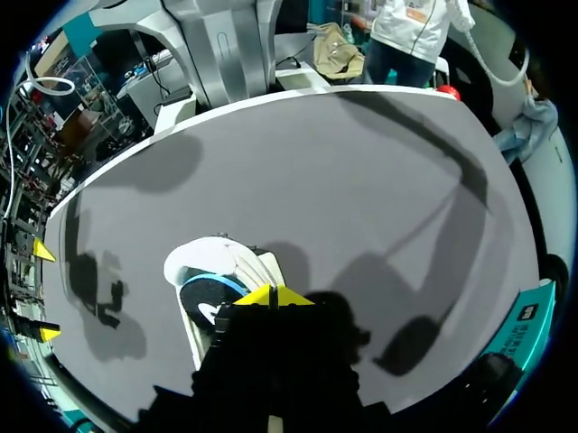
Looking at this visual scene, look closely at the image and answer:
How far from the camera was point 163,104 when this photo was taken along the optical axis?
0.720 meters

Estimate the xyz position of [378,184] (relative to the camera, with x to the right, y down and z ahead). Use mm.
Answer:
(139, -46, 251)

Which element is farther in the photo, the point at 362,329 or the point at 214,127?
the point at 214,127

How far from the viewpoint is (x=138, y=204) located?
262 millimetres

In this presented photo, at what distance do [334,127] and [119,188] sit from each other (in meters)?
0.434

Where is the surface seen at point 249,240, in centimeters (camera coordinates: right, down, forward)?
(-4.1, 3.0, 23.1)

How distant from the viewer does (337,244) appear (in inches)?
8.78

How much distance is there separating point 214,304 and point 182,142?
31.0 cm

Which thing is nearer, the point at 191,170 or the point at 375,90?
the point at 191,170

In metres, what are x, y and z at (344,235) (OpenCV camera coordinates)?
(0.076, 0.024, 0.227)

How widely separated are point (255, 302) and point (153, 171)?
321 millimetres

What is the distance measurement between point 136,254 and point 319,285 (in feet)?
0.885

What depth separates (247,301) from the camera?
92 millimetres

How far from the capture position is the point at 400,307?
187 millimetres

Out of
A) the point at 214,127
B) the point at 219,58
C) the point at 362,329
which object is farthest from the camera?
the point at 219,58

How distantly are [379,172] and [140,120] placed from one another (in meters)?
2.093

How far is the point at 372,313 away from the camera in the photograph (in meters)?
0.189

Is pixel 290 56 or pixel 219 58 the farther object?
pixel 290 56

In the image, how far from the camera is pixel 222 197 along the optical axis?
256 mm

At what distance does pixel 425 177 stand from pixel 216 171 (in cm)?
34.4

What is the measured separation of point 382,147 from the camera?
0.910 feet

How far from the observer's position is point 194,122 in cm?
32.8

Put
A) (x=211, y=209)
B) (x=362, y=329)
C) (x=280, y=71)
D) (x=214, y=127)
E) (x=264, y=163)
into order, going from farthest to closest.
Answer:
(x=280, y=71) → (x=214, y=127) → (x=264, y=163) → (x=211, y=209) → (x=362, y=329)
